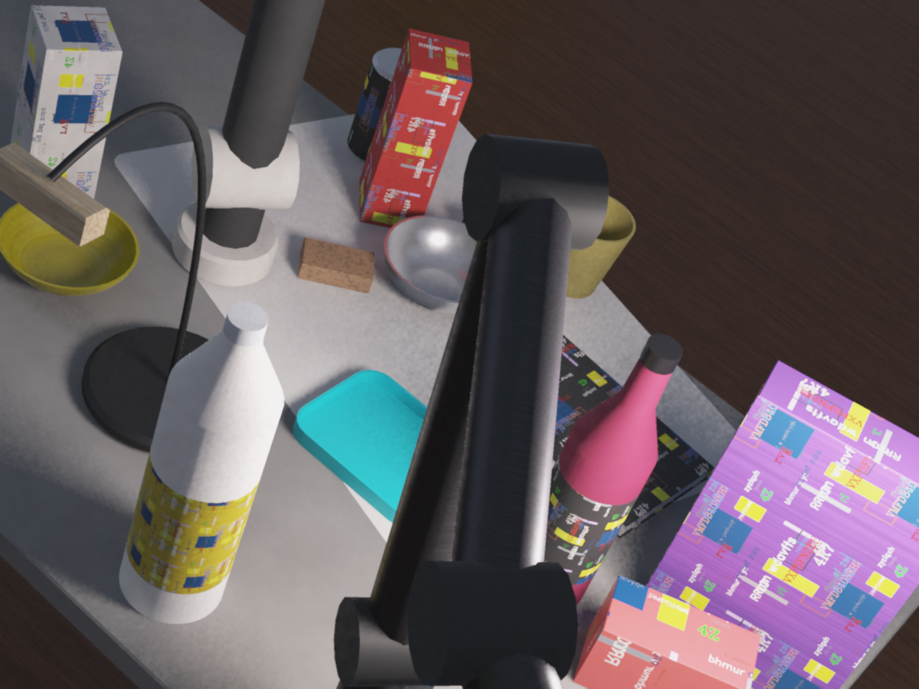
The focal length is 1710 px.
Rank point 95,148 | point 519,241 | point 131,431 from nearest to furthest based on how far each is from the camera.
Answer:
1. point 519,241
2. point 131,431
3. point 95,148

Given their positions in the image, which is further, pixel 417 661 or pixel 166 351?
pixel 166 351

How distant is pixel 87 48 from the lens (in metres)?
1.60

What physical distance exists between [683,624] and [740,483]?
5.40 inches

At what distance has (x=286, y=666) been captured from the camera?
1.40 metres

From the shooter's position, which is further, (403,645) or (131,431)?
(131,431)

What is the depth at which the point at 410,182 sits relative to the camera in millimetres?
1812

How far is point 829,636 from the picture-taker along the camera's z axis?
1.46m

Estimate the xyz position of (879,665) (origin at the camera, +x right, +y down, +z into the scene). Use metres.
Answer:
(0.668, 0.511, 2.715)

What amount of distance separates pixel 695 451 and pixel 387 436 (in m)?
0.32

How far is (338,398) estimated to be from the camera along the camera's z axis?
1.64 metres

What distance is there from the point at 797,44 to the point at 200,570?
307.0 cm

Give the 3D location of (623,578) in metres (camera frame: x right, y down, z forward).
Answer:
(0.141, 0.202, 1.477)

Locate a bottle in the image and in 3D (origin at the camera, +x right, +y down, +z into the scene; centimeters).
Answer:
(606,466), at (12.1, 10.0, 140.5)

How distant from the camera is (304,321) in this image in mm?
1709

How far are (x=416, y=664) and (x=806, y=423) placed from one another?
56.0cm

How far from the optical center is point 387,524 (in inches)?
60.90

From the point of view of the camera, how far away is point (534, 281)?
980 millimetres
